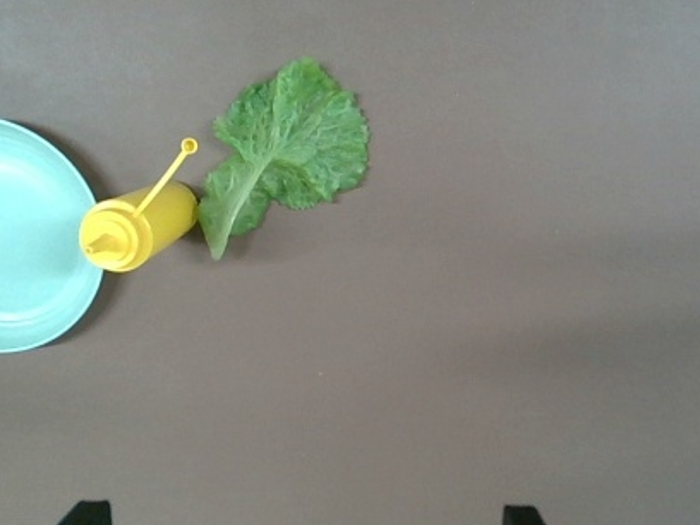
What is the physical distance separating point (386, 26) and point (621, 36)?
0.629 ft

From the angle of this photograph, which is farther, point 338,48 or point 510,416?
point 510,416

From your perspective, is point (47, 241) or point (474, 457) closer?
point (47, 241)

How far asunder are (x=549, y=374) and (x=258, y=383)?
26.6 centimetres

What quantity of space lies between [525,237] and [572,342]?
0.107 meters

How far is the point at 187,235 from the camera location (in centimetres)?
57.5

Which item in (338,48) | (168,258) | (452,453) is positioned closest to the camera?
(338,48)

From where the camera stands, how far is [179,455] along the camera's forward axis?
618 mm

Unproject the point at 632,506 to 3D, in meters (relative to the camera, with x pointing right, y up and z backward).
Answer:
(0.274, -0.238, -0.632)

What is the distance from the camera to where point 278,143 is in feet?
1.757

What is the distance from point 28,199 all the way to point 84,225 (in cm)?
17.2

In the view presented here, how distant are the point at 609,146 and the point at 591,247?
0.287 feet

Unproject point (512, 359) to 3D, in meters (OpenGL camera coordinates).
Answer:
(0.147, -0.088, -0.599)

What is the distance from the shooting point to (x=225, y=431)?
613 mm

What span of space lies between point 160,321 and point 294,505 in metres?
0.217

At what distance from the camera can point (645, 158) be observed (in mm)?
561

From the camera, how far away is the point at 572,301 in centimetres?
58.8

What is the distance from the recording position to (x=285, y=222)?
573 millimetres

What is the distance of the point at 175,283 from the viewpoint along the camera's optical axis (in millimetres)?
583

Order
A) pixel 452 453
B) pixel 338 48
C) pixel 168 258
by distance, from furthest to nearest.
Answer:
pixel 452 453 → pixel 168 258 → pixel 338 48

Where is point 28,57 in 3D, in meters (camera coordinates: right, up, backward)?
(-0.261, 0.166, -0.542)

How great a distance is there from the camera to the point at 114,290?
0.584m

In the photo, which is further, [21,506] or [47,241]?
[21,506]
